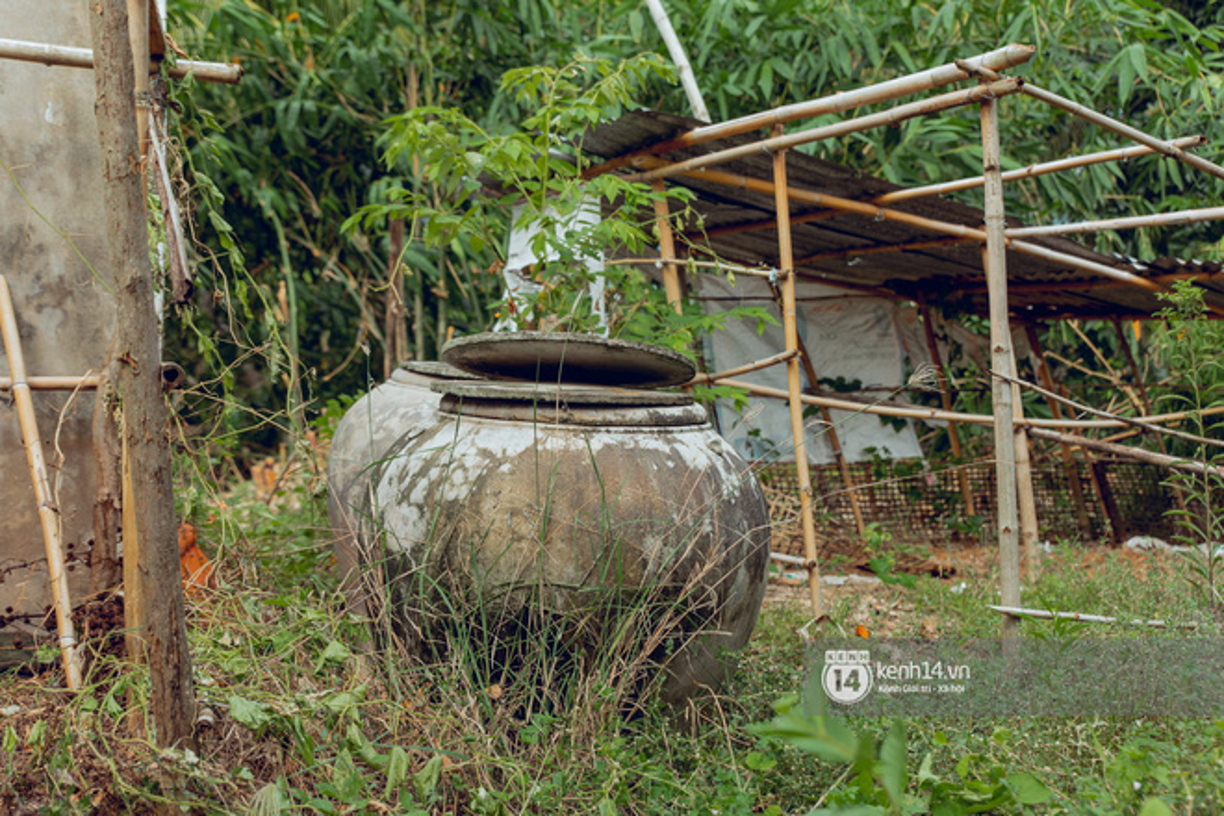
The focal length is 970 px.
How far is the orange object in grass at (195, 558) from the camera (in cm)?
313.1
